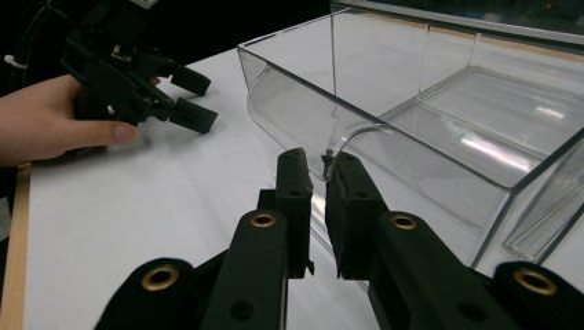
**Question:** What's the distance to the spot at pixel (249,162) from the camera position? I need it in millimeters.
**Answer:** The depth of the spot at pixel (249,162) is 255 millimeters.

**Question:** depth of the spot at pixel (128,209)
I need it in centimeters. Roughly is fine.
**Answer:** Measured from the camera, the spot at pixel (128,209) is 23 centimeters away.

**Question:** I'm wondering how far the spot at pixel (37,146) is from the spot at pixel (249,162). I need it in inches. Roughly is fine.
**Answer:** Measured point to point, the spot at pixel (249,162) and the spot at pixel (37,146) are 7 inches apart.

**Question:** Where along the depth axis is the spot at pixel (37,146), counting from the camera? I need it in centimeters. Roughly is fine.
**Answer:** The spot at pixel (37,146) is at a depth of 26 centimeters.

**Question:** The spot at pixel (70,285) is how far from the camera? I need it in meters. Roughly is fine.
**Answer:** The estimated depth of the spot at pixel (70,285) from the camera is 0.19 meters.

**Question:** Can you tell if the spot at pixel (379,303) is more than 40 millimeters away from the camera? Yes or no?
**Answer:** Yes.

